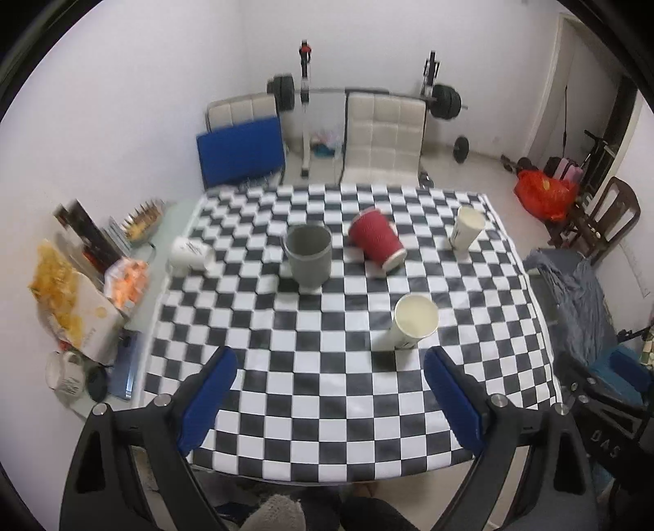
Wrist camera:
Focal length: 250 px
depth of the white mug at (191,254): 505mm
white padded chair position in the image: (383,139)
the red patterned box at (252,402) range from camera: not in frame
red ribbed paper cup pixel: (377,238)
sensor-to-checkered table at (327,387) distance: 405mm
